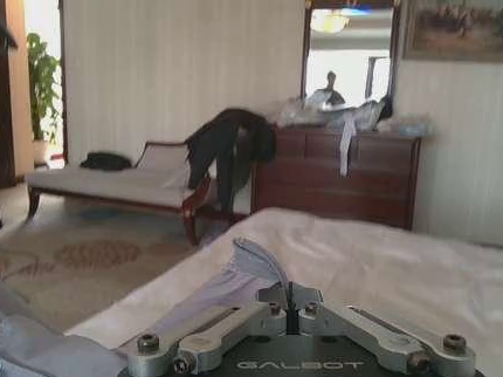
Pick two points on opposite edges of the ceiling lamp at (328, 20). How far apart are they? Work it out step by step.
Real size ≈ 27.5 cm
Endpoints: (312, 19), (348, 23)
Size in the image = √((348 - 312)² + (23 - 19)²) = 36 px
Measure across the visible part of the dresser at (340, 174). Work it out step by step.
Real size ≈ 112.0 cm
Endpoints: (257, 165), (415, 183)
Size in the image = √((415 - 257)² + (183 - 165)²) = 159 px
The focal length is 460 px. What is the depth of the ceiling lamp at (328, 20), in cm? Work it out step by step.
Depth = focal length · real size / size in the image = 460 · 27.5 / 36 = 351.4 cm
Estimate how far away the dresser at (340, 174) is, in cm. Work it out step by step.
Depth = focal length · real size / size in the image = 460 · 112.0 / 159 = 324.0 cm
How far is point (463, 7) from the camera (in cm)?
317.0
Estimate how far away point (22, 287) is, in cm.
252.4
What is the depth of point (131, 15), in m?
4.100
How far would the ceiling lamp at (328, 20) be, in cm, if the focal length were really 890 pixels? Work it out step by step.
Depth = focal length · real size / size in the image = 890 · 27.5 / 36 = 679.9 cm
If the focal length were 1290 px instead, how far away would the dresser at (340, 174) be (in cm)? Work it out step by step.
Depth = focal length · real size / size in the image = 1290 · 112.0 / 159 = 908.7 cm
